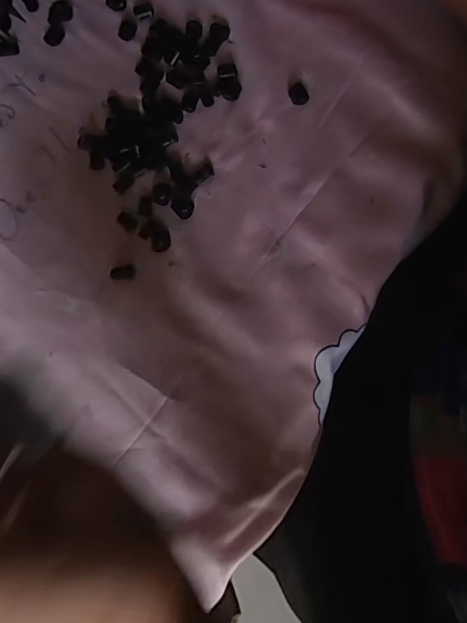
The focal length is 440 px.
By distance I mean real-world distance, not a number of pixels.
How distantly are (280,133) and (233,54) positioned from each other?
0.081 meters

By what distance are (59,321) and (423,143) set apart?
0.282 meters

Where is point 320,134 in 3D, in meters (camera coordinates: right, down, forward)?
(0.065, -0.132, 0.298)

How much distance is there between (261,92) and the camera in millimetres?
309

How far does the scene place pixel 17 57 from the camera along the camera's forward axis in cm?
33.9

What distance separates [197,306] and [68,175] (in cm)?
13.8

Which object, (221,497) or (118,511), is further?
(221,497)

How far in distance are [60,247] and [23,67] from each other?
15.5 cm

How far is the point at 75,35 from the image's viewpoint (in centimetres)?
33.2

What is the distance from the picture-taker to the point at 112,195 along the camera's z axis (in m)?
0.322

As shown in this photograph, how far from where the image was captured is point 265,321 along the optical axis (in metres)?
0.304

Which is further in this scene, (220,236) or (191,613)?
(220,236)

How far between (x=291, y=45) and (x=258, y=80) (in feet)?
0.134

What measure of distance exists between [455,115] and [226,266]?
202 mm

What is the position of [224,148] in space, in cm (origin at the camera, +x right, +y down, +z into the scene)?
(-0.6, -12.5, 31.1)

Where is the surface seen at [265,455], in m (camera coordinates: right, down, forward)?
(0.024, 0.079, 0.307)

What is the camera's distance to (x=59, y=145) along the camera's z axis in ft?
1.083

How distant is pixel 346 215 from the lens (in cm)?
29.6

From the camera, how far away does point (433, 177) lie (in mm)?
284

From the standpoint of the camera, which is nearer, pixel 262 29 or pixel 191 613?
pixel 191 613

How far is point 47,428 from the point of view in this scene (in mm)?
227
